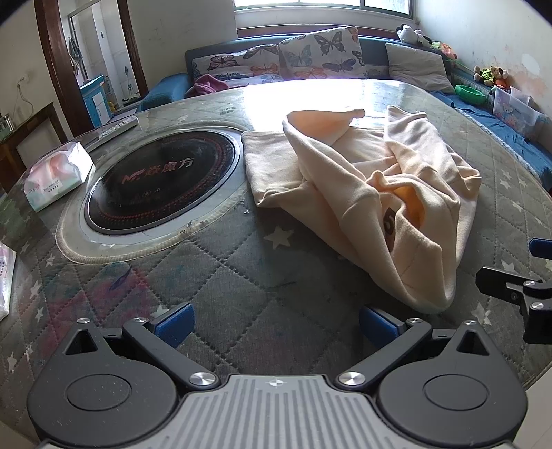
- Where in the image can you see a round cooktop? Format: JSON
- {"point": [162, 181]}
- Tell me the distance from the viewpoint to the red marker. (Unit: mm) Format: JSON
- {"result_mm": null}
- What depth would a depth sensor at the camera report for pixel (197, 108) (mm)? Format: JSON
- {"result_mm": 457}
